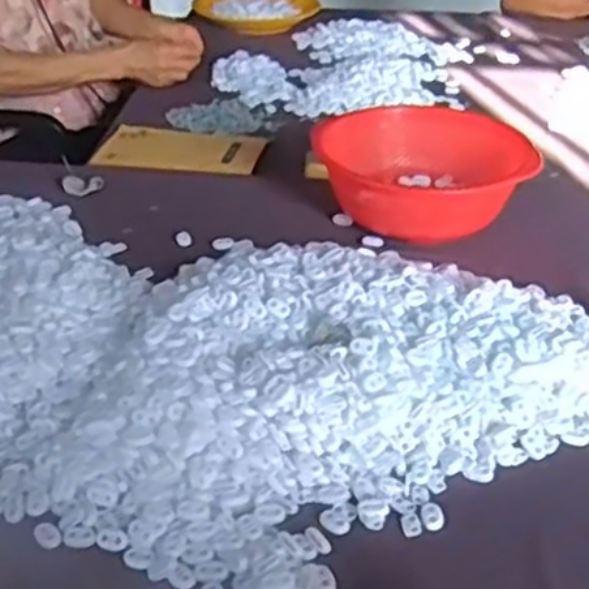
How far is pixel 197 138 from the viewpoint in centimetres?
126.6

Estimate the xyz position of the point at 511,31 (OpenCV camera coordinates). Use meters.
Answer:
(0.423, -0.510, 1.758)

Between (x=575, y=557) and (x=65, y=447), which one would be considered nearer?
(x=575, y=557)

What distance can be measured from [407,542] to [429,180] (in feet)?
1.90

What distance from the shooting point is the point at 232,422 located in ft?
2.19

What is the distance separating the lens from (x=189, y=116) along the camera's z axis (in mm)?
1343

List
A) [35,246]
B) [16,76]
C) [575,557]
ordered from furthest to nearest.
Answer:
1. [16,76]
2. [35,246]
3. [575,557]

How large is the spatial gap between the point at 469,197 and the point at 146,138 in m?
0.50

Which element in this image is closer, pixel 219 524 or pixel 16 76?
pixel 219 524

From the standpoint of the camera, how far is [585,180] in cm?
117.3

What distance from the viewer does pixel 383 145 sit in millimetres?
1082

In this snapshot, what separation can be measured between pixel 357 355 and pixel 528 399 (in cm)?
14.3

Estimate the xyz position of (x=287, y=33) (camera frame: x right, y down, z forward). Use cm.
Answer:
(-1.4, -49.9, 173.1)

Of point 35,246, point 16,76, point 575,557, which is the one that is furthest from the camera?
point 16,76

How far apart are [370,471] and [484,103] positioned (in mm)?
909

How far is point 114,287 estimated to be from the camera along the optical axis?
0.86 m

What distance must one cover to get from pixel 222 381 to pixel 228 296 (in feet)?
0.38

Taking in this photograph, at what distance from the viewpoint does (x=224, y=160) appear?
1197mm

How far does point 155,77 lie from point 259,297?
0.80 meters

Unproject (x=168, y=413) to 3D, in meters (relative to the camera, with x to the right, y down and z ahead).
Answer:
(-0.095, 0.091, 0.673)

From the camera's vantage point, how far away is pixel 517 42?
5.635 feet

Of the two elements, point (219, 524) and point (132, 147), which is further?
point (132, 147)

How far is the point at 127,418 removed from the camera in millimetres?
676
